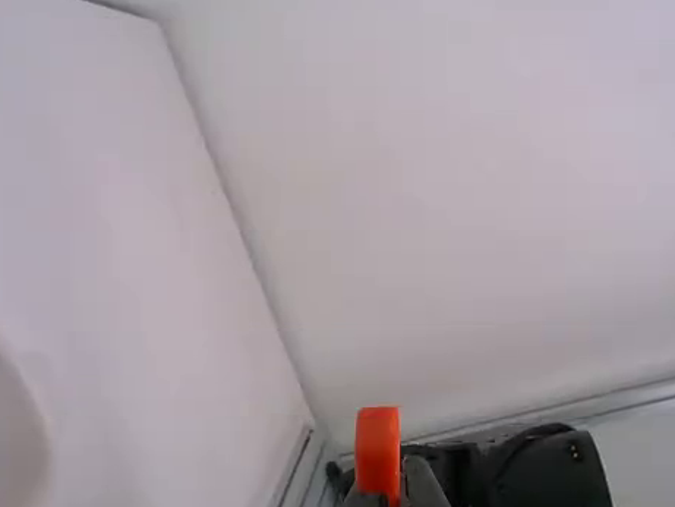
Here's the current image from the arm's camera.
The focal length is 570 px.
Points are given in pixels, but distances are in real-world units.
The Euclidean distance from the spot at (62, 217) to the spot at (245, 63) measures 440 mm.
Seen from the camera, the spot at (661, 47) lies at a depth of 791 mm.
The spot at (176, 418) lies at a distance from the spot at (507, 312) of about 542 mm.
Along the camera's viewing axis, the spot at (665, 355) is 885 mm out.
